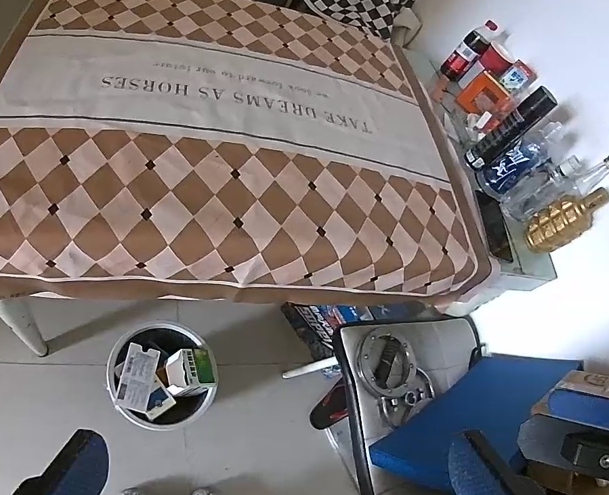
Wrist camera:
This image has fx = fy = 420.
[INFO] the spot at (484, 22) distance from viewpoint (m): 1.099
[INFO] camera-to-spot at (97, 202) distance (m): 0.477
[INFO] viewer distance to the spot at (319, 90) (m): 0.779
[INFO] viewer distance to the spot at (368, 335) (m): 0.908
[INFO] distance the spot at (484, 22) to the spot at (368, 335) (m): 1.045
[INFO] the spot at (9, 51)–the spot at (97, 202) distance (m): 0.401
[INFO] the spot at (319, 90)–the spot at (139, 206) distance (m): 0.449
